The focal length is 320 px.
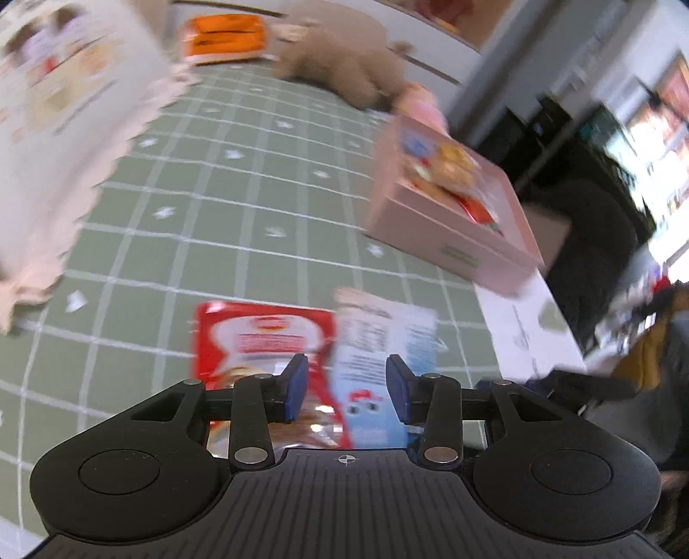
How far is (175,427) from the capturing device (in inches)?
2.55

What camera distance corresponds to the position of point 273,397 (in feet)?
0.305

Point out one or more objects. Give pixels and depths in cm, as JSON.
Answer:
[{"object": "red snack packet", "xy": [258, 336], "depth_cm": 20.1}, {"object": "brown plush toy", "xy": [344, 64], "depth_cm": 44.6}, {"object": "white paper sheet", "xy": [525, 331], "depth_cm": 33.7}, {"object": "pink box", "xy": [448, 214], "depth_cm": 27.9}, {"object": "blue-and-white snack packet", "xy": [379, 344], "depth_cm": 23.2}, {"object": "orange packet", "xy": [224, 38], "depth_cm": 39.3}]

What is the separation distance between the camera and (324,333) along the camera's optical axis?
22.1 cm

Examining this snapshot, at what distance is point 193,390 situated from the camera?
0.280 ft

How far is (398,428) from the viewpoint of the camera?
0.202 meters

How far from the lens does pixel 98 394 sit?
145 mm

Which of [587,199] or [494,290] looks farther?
[587,199]

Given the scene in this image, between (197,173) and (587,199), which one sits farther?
(587,199)

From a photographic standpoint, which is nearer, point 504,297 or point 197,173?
point 197,173

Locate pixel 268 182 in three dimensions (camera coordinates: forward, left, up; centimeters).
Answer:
(30.2, 7.6, 10.2)

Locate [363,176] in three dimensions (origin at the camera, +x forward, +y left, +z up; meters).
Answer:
(0.372, -0.022, 0.130)

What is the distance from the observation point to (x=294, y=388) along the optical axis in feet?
0.347

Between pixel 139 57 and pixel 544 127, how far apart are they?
228.9cm

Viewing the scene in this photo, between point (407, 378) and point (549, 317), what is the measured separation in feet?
1.048

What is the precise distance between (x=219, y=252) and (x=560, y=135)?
2.324m

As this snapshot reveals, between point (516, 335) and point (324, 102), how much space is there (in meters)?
0.440

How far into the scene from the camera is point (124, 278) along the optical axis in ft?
0.629
